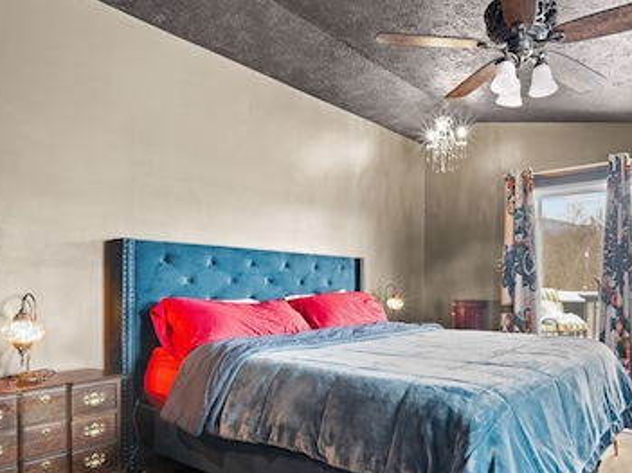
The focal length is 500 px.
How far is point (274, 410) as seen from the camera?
2191 millimetres

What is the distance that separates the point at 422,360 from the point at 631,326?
2649 millimetres

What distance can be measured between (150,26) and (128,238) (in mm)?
1342

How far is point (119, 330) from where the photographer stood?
10.4 feet

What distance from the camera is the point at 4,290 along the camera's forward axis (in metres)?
2.87

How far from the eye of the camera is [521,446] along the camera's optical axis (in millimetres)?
1571

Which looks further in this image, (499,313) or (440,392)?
(499,313)

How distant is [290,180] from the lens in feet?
14.1

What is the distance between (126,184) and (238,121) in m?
0.98

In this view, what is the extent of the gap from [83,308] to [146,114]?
1.25 metres

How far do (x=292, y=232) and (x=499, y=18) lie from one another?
2.45 metres

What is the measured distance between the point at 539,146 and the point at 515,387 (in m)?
3.57

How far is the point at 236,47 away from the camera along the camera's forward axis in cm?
369

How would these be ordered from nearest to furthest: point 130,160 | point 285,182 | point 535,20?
point 535,20, point 130,160, point 285,182

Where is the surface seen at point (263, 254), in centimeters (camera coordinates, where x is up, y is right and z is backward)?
(-15, -36, -396)

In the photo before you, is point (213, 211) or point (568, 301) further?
point (568, 301)

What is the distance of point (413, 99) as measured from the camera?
4351 millimetres

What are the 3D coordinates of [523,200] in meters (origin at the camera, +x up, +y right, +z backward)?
(0.35, 2.00, -4.63)

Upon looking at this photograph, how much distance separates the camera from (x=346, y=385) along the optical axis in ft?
6.46

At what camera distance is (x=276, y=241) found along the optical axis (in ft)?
13.6

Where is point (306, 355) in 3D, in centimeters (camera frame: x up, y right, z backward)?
(-60, -3, -253)

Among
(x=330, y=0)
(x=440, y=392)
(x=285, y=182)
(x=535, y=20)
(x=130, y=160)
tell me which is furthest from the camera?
(x=285, y=182)

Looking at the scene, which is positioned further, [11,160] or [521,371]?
[11,160]
